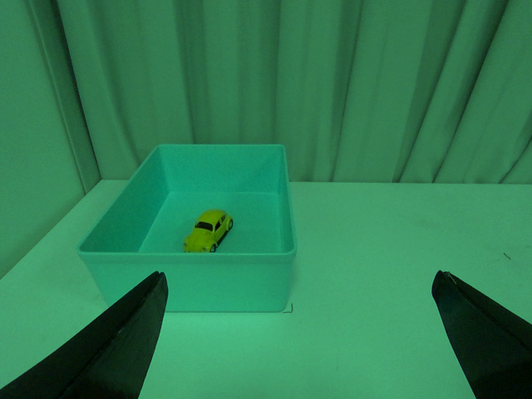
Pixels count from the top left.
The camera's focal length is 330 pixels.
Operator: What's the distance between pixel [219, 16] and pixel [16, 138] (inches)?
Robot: About 14.3 inches.
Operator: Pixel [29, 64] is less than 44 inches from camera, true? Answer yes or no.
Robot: Yes.
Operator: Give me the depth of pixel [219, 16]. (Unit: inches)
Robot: About 20.5 inches.
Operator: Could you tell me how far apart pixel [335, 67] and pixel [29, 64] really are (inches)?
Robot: About 19.2 inches.
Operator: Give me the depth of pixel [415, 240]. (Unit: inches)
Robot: About 21.5 inches.
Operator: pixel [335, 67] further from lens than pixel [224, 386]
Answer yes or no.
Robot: Yes.
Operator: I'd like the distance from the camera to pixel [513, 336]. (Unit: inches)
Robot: About 2.9 inches.
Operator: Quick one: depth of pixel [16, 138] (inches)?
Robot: About 19.5 inches.
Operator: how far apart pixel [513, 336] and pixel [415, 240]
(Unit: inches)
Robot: About 20.1 inches.
